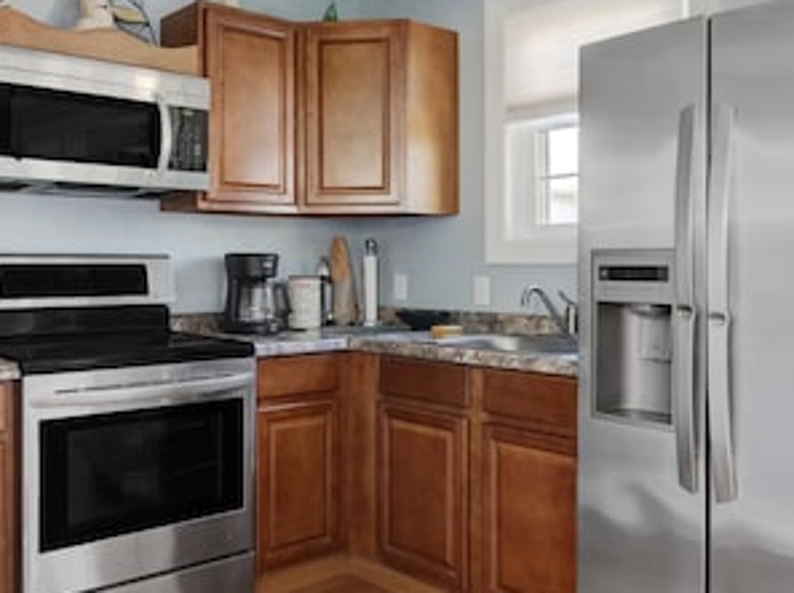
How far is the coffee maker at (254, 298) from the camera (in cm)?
349.6
